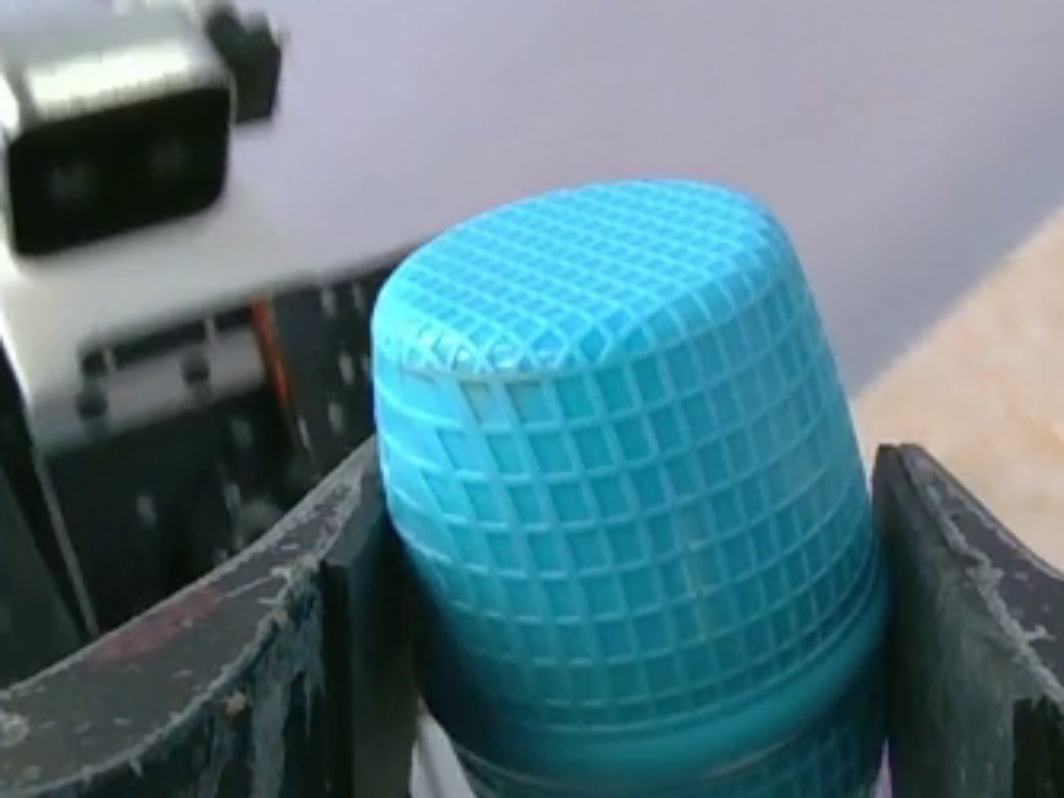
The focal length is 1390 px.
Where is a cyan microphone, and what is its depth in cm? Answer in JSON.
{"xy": [618, 451], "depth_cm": 10.9}
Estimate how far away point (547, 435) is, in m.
0.11
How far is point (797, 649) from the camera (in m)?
0.12
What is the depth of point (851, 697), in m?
0.12
